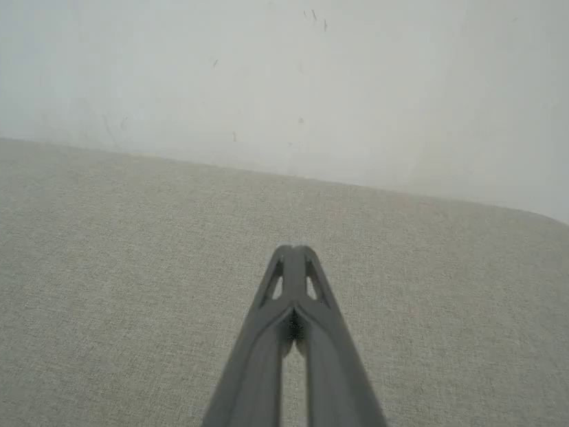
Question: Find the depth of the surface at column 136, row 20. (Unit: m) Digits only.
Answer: 0.564

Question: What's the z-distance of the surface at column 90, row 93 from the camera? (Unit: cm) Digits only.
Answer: 65.9

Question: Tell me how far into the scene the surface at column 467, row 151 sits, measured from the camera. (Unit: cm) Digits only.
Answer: 58.5

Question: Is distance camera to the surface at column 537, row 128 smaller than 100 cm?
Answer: Yes

